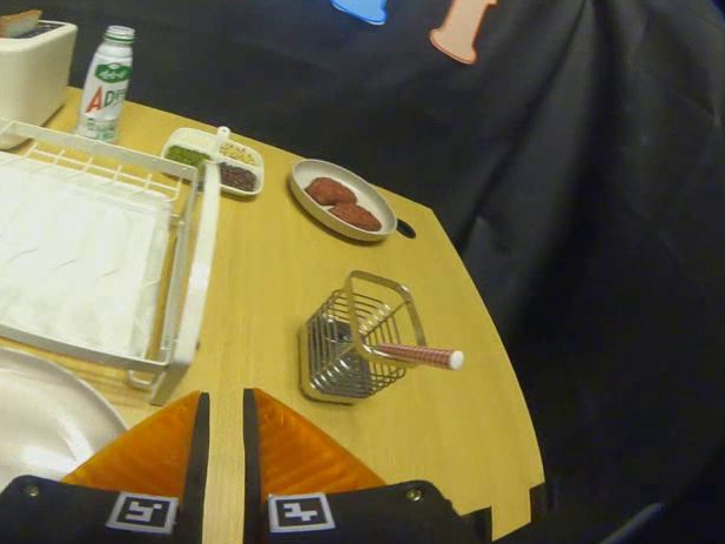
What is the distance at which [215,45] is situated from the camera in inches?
25.61

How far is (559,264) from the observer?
3.174ft

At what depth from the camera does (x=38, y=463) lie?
0.142 metres

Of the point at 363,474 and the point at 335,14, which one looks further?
the point at 335,14

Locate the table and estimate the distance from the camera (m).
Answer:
(274,277), 0.419 m

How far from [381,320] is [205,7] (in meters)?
0.785

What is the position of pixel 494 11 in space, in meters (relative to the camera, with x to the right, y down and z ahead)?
(0.453, -0.779, 0.788)

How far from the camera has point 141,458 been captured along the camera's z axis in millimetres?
79

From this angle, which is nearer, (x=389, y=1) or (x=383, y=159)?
(x=389, y=1)

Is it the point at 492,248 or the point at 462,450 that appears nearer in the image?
the point at 462,450

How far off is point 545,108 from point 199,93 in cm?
96.8

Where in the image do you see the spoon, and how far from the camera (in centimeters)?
(415,355), 26.1 centimeters

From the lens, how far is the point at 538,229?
1.016 meters

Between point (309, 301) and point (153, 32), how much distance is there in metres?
0.727

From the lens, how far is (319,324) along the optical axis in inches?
14.01

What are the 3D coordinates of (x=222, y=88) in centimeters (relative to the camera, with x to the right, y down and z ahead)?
(-28.5, -47.3, 72.8)

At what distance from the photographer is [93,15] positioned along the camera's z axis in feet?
1.577

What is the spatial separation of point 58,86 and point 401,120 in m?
0.791

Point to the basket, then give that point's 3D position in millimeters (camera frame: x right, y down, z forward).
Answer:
[356, 342], at (-2, 61, 291)

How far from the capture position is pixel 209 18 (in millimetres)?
601
